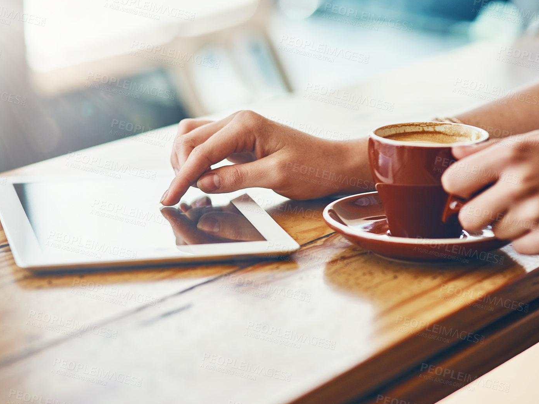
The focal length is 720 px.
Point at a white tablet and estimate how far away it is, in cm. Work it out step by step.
Location: (127, 224)
Endpoints: (0, 216), (297, 243)
Apparent size = √((297 − 0)² + (243 − 216)²) = 298 px
Real size ≈ 21.6 cm
Depth = focal length × real size / apparent size = 720 × 21.6 / 298 = 52.2 cm
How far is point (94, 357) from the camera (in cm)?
38.7
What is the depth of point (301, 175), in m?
0.578
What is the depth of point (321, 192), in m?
0.592
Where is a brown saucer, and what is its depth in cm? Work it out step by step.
Location: (380, 241)
Endpoints: (323, 214), (489, 257)
Apparent size = √((489 − 323)² + (257 − 214)²) = 171 px
Real size ≈ 11.1 cm
Depth = focal length × real size / apparent size = 720 × 11.1 / 171 = 46.7 cm
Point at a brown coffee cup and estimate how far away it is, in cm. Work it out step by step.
Location: (418, 175)
Endpoints: (418, 237), (420, 122)
Apparent size = √((420 − 418)² + (237 − 122)²) = 115 px
Real size ≈ 7.6 cm
Depth = focal length × real size / apparent size = 720 × 7.6 / 115 = 47.6 cm
